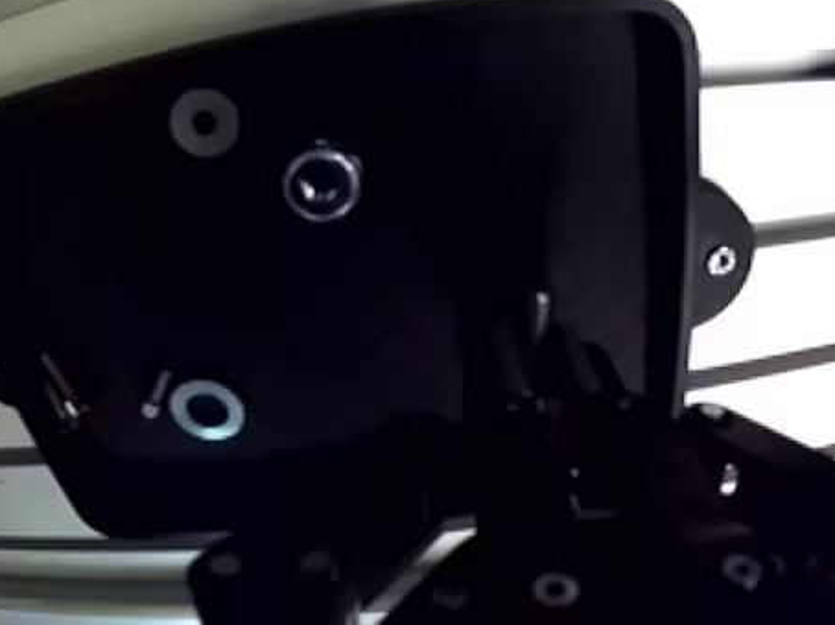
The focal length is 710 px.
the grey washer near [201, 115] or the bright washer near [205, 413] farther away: the bright washer
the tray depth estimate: 17 cm
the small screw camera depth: 20 cm
